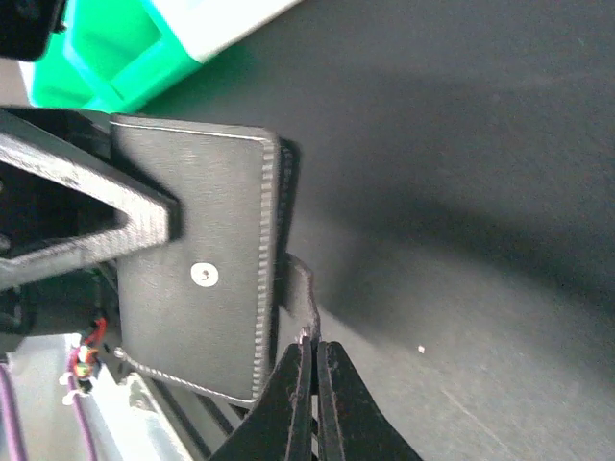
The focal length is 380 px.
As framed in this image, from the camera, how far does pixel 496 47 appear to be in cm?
16.7

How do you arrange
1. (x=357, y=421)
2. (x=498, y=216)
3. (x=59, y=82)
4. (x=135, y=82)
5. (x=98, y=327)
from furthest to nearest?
1. (x=59, y=82)
2. (x=98, y=327)
3. (x=135, y=82)
4. (x=498, y=216)
5. (x=357, y=421)

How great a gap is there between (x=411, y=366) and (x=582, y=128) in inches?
4.79

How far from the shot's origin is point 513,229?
154 mm

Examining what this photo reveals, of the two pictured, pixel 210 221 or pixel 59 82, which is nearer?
pixel 210 221

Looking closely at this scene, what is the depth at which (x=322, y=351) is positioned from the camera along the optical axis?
0.09 metres

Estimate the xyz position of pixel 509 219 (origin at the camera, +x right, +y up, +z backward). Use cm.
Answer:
(8.6, 0.5, -15.6)

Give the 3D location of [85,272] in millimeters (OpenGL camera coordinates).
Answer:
(-220, -41, -375)

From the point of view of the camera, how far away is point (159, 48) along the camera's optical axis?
284 millimetres

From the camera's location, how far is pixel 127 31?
0.36 meters

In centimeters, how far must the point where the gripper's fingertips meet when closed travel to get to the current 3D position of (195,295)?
5.6

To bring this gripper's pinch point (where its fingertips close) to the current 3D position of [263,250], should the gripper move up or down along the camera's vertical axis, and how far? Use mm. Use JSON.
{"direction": "up", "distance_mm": 27}

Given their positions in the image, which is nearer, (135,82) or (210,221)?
(210,221)

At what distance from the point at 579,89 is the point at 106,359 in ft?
1.32

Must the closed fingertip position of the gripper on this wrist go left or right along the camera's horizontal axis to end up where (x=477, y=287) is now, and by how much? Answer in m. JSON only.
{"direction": "right", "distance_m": 0.072}

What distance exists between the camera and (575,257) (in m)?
0.14

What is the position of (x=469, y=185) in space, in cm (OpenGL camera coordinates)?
(7.4, 2.1, -16.8)

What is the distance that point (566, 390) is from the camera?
136mm

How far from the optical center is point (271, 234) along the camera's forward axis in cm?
11.7

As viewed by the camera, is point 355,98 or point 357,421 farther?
point 355,98

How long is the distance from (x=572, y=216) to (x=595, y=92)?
0.157 ft

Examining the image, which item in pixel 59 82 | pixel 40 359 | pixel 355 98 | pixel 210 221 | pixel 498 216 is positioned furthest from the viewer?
pixel 40 359

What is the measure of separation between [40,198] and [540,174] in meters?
0.20

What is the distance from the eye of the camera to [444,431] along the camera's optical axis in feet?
0.53

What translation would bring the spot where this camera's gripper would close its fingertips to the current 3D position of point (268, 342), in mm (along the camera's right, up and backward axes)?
(-14, -4, -30)

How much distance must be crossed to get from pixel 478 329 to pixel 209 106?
10.27 inches

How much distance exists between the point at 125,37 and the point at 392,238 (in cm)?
32.8
